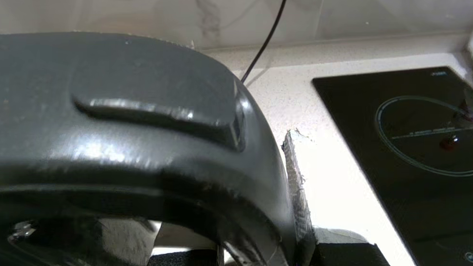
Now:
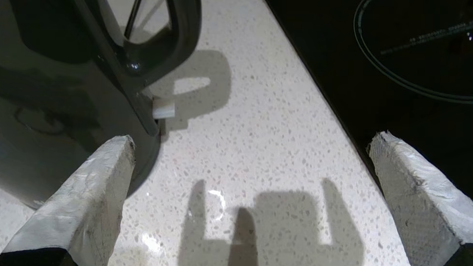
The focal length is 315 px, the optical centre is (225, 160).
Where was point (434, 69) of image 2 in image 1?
[425, 152]
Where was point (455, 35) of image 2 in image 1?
[439, 135]
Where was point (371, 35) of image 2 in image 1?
[386, 127]
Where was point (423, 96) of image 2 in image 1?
[417, 168]
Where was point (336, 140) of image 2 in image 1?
[361, 185]
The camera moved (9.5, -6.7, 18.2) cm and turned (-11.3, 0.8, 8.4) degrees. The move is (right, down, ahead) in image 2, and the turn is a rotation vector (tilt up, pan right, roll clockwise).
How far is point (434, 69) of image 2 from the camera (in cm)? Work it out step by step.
Same point in image 1: (425, 152)
Lens distortion: small
With the camera's turn undone = (425, 152) rotated by (11.3, -0.8, -8.4) degrees = (418, 59)
Disparity in x = 418 − 434 = -16 px
Pixels from centre = 418 − 225 = 193 px
Depth = (focal length × move right − pixels from centre × move ahead) / disparity = (315 × 9.5 − 193 × 18.2) / (-16) = (2992.5 − 3512.6) / (-16) = -520.1 / (-16) = 32.5 cm
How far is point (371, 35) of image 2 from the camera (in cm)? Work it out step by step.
Same point in image 1: (386, 127)
Lens distortion: small
With the camera's turn undone = (386, 127) rotated by (11.3, -0.8, -8.4) degrees = (377, 38)
Disparity in x = 377 − 371 = 6 px, too small to triangulate
Depth ≈ 35.9 cm
